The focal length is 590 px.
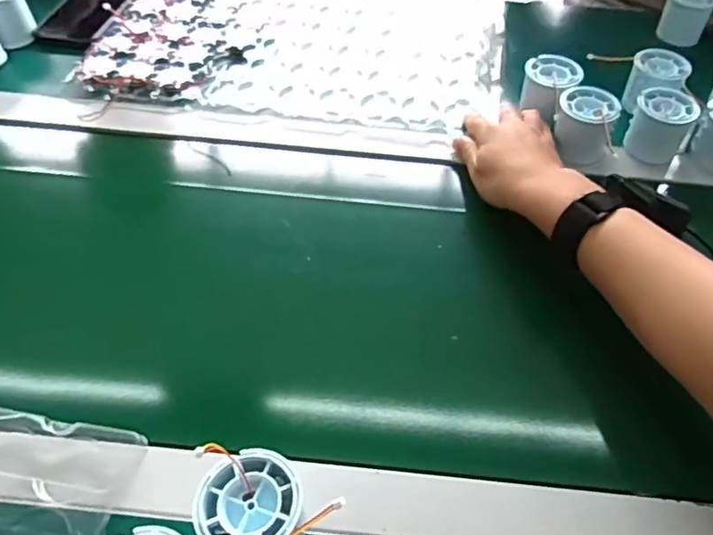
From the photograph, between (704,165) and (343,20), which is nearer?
(704,165)

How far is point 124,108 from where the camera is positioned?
1.983 feet

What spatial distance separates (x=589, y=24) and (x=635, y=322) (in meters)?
0.702

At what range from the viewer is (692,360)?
0.348m

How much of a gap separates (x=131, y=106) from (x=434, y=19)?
0.371m

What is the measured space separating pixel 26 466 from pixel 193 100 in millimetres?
377

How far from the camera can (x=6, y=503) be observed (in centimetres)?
35.9

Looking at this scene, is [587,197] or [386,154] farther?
[386,154]

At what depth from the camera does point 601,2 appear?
87.1cm

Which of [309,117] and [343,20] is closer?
[309,117]

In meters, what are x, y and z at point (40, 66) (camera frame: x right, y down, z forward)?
(-0.351, -0.225, 0.687)

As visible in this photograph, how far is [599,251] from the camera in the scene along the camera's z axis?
39.6 centimetres

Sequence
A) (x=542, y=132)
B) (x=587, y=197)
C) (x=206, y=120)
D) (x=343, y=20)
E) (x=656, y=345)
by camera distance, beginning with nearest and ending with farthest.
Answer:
(x=656, y=345) < (x=587, y=197) < (x=542, y=132) < (x=206, y=120) < (x=343, y=20)

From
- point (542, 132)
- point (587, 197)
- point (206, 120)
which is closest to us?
point (587, 197)

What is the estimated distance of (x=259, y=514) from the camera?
0.319m

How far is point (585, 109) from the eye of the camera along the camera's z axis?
0.531 meters

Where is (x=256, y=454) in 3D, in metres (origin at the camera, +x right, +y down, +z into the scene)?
(-0.055, 0.103, 0.330)

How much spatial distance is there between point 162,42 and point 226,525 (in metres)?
0.541

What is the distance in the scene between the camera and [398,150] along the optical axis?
0.573 metres

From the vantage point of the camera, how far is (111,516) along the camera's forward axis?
35.5cm

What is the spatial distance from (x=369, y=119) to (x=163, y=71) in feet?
0.741

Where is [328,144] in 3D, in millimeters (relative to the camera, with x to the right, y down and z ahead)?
(-27, -122, 584)

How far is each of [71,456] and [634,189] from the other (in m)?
0.431
